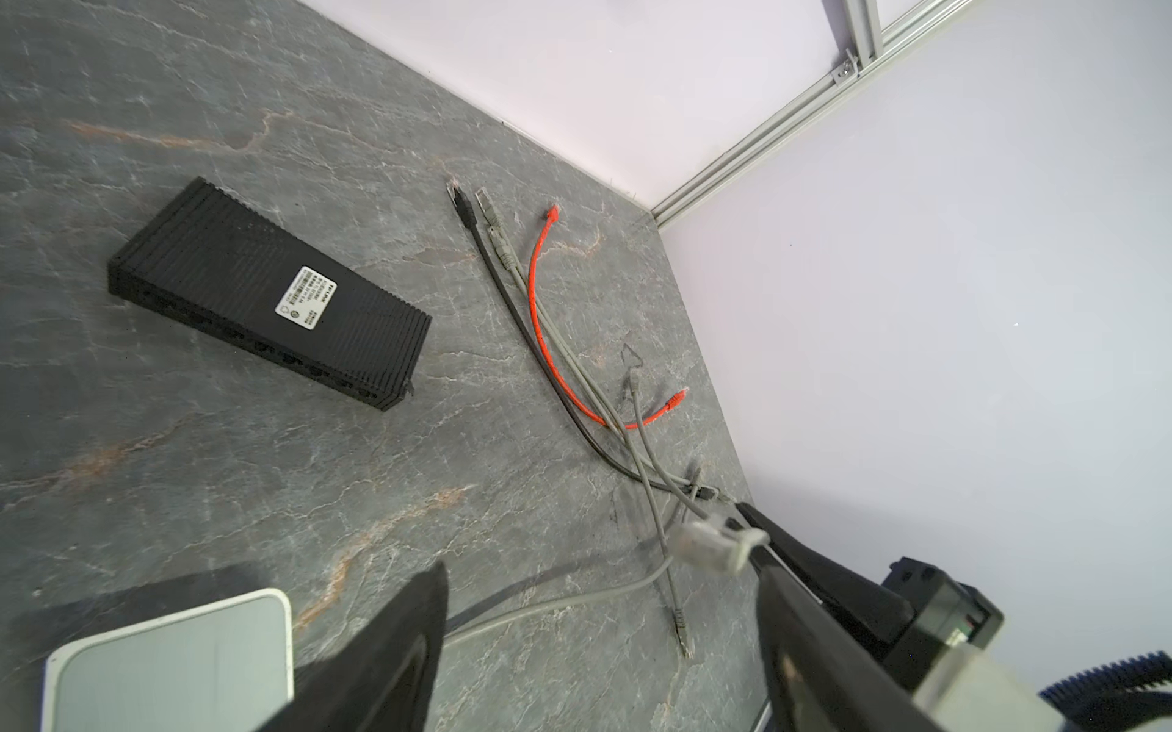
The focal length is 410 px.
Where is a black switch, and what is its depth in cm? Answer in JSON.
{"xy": [266, 298], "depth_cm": 22.7}
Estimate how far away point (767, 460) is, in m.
0.727
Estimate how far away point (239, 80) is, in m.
0.288
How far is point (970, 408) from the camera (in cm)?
57.2
